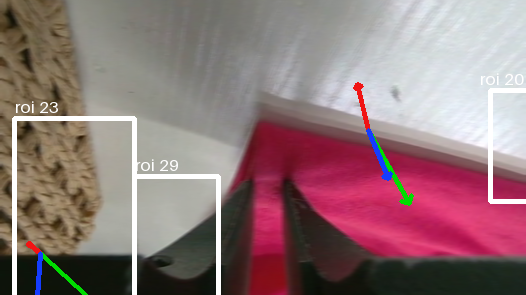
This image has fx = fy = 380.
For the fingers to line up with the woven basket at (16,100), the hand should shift 3in to the left.
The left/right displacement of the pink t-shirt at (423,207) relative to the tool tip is 3in to the right.
